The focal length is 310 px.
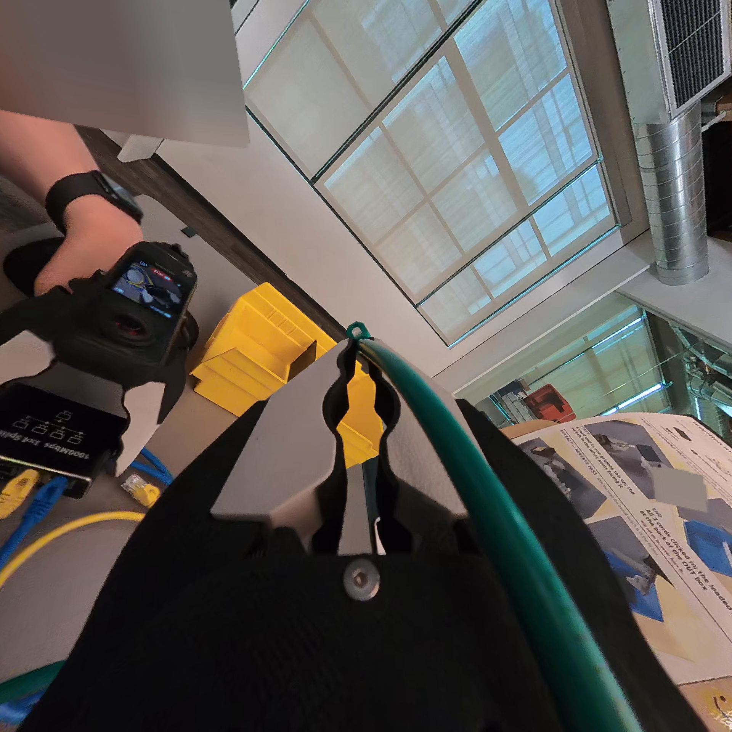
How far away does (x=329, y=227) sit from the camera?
2.71 metres

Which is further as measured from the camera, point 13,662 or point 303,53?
point 303,53

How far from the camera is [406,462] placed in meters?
0.08

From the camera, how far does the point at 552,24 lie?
7.192 feet

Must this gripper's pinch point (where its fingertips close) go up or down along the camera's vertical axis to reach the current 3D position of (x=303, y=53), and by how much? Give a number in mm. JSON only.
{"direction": "up", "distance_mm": 2136}

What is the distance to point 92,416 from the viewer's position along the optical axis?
10.08 inches

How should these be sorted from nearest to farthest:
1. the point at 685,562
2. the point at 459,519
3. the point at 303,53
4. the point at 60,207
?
1. the point at 459,519
2. the point at 60,207
3. the point at 685,562
4. the point at 303,53

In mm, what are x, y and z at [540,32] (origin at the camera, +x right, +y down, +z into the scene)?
(1252, -2395, 2209)

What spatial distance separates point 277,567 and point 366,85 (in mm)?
3038

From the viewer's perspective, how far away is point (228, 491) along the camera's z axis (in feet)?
0.23

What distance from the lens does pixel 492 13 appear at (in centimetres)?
212.2

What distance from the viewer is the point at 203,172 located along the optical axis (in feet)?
7.68

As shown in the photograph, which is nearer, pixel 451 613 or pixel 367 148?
pixel 451 613

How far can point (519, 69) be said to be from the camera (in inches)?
91.09

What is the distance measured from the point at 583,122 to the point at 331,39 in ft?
6.95

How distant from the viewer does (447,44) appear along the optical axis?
2.18 metres

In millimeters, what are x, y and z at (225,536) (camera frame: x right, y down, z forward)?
(-28, 34, 60)

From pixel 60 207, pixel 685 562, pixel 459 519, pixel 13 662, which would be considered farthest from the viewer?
pixel 685 562

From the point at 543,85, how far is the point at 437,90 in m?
0.85

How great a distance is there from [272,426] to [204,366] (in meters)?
0.33

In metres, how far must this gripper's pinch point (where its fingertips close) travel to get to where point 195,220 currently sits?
2.62

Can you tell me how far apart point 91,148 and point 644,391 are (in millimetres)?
6627

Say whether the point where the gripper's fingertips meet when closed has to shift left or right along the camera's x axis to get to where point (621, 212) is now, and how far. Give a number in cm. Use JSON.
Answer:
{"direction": "right", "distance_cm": 244.3}

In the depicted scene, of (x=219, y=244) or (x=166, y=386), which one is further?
(x=219, y=244)

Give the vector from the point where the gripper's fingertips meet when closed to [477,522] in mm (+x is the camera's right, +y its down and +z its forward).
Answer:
(23, 41, -97)

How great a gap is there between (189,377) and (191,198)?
2620mm

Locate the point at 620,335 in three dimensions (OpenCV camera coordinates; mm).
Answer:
(3248, -392, 3926)
